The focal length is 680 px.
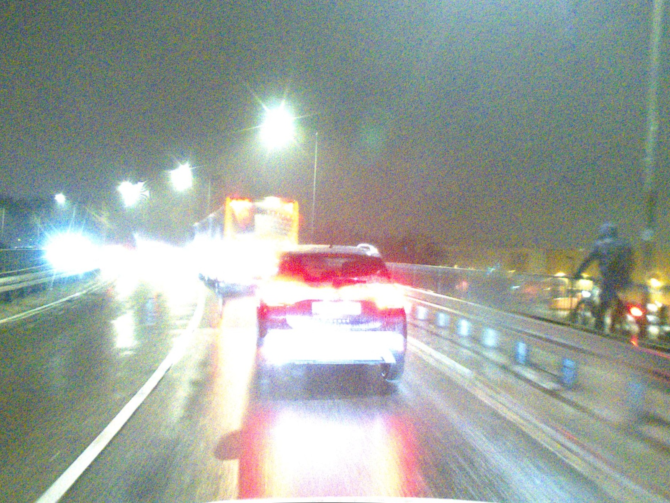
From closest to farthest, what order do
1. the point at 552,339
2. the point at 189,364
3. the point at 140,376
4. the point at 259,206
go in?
the point at 552,339
the point at 140,376
the point at 189,364
the point at 259,206

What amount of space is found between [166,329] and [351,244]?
22.4 ft

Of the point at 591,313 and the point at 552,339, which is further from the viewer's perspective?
the point at 591,313

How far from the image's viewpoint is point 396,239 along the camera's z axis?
23.2 feet

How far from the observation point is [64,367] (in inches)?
348

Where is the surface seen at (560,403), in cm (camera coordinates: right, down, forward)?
(223, 143, 675)

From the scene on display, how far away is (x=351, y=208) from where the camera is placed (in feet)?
22.9

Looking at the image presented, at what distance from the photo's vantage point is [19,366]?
8.72 meters

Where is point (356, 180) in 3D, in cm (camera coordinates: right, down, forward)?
(22, -70, 702)

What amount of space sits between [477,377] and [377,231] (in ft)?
8.09

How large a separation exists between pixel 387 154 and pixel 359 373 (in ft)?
7.16

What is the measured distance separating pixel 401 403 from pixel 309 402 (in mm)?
963

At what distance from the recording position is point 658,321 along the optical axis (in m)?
10.7

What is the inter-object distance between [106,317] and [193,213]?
61.4 meters

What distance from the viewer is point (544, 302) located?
14612 millimetres

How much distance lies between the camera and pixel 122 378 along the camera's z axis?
807cm

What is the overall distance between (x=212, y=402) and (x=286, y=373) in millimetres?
862

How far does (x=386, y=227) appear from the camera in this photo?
7.01 m

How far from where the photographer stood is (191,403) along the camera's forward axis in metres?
6.96

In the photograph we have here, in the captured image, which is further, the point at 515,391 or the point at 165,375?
the point at 165,375

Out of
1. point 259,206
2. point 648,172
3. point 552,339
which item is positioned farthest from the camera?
point 259,206

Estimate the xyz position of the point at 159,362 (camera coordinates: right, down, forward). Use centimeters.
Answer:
(-238, 143, 915)
